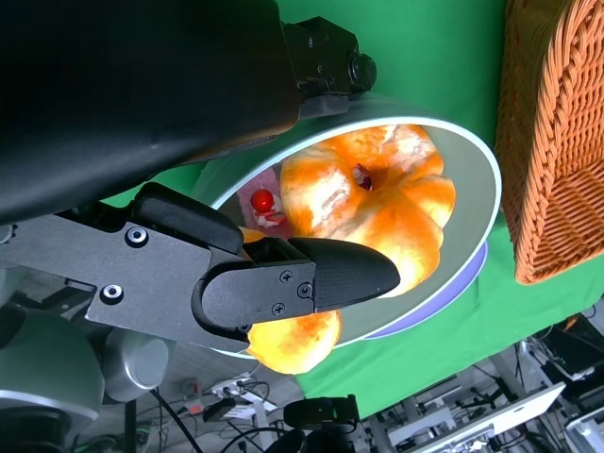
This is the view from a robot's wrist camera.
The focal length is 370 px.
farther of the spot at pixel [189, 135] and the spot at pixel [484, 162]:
The spot at pixel [484, 162]
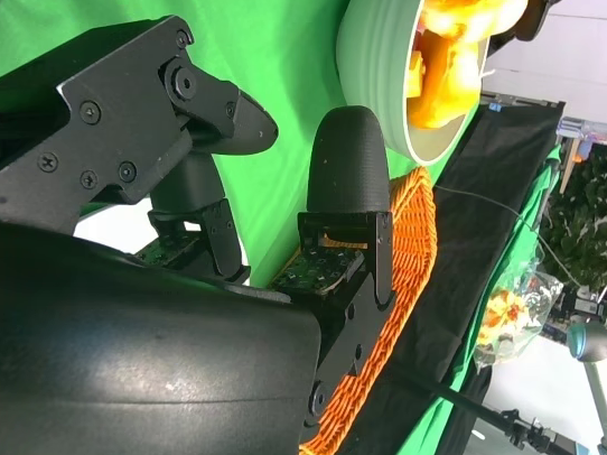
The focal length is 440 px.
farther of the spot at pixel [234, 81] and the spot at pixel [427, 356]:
The spot at pixel [427, 356]
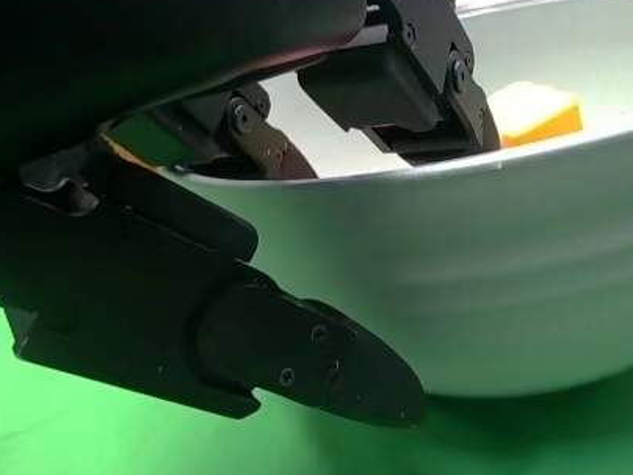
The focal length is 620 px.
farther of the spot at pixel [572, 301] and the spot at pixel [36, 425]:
The spot at pixel [36, 425]
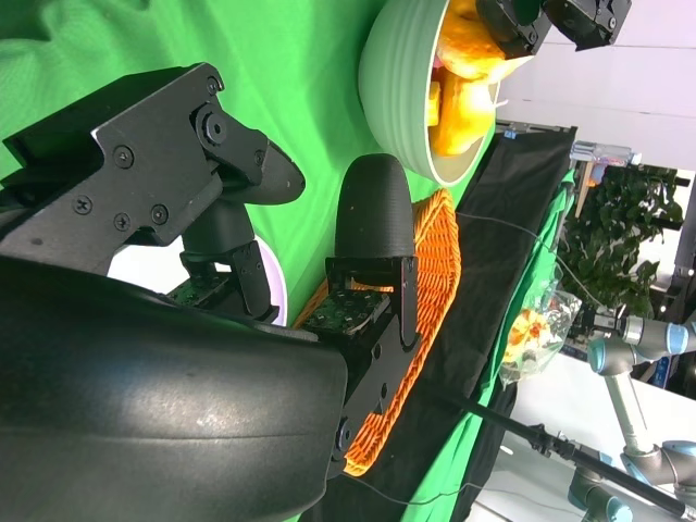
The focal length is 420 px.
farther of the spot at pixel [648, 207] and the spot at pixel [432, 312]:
The spot at pixel [648, 207]
